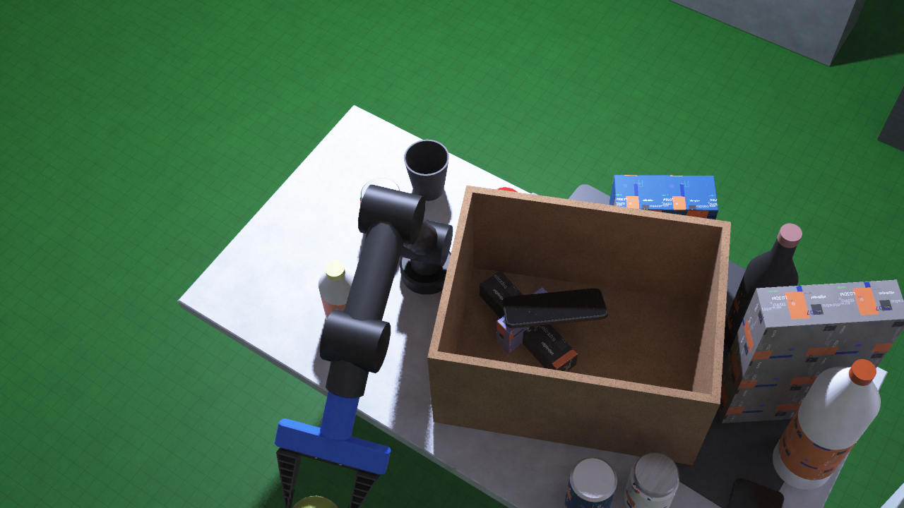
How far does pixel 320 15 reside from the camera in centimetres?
311.6

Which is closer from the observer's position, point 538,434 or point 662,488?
point 662,488

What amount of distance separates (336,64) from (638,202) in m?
1.578

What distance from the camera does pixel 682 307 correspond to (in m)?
1.757

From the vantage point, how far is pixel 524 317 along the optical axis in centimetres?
163.9

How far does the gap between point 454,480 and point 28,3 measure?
1.957 metres

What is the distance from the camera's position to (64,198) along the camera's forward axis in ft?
9.115

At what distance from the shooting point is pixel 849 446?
4.785 feet

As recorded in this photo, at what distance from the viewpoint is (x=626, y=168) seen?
2789 mm

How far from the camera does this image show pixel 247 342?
1.748 metres

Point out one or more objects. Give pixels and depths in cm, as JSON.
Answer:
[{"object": "cup", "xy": [427, 163], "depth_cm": 189.2}, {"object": "bottle", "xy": [827, 425], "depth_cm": 141.0}]

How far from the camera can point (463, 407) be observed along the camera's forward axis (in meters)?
1.592

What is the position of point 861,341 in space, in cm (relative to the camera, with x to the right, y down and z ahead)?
(55.2, 11.8, 143.7)

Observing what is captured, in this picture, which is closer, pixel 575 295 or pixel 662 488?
pixel 662 488

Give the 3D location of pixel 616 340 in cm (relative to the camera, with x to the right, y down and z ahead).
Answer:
(26.7, 14.0, 172.6)

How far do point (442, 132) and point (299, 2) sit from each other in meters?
0.658

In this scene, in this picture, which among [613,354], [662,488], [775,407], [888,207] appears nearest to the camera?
[662,488]

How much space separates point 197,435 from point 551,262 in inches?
42.11
